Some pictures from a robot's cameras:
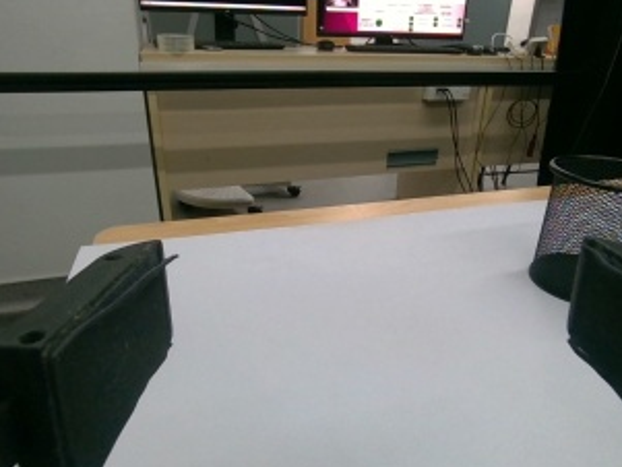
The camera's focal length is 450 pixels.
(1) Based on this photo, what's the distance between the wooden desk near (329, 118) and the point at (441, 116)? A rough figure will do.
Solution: 17 inches
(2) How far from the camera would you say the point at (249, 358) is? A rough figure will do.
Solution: 11 inches
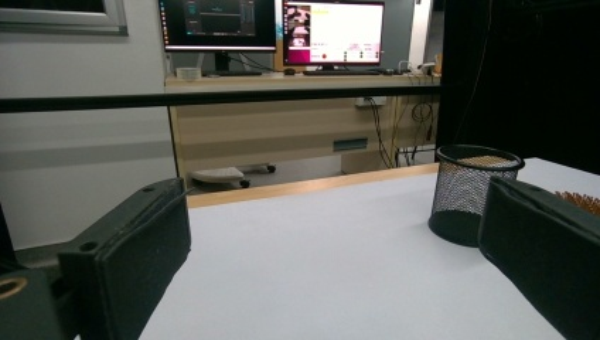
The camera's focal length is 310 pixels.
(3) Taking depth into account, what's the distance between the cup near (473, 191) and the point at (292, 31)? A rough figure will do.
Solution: 64 inches
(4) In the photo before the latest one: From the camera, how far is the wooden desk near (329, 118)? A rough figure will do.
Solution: 60 inches
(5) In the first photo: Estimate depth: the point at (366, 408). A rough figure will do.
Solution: 10 inches
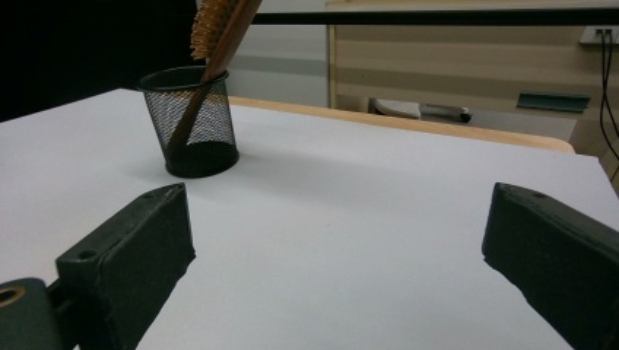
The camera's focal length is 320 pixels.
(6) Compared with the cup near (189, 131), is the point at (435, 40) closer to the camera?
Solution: no
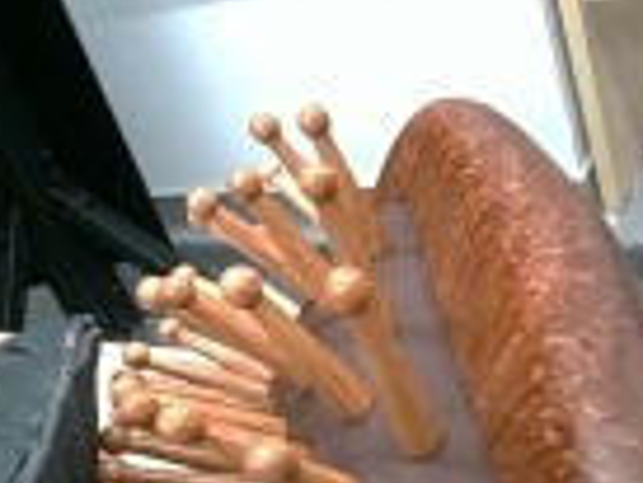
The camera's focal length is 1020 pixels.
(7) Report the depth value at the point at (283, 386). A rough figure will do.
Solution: 4 inches
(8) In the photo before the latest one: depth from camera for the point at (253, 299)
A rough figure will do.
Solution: 8 inches
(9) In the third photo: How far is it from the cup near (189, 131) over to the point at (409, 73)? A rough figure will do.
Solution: 50 inches
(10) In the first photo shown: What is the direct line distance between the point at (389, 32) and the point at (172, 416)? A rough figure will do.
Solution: 71 inches
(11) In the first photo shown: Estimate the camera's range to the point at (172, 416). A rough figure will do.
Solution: 9 inches
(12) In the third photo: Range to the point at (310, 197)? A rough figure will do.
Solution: 12 inches
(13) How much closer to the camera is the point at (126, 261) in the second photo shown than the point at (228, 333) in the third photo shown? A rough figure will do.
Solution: 5 inches
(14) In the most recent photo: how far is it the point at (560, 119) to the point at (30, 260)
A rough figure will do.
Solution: 31 inches
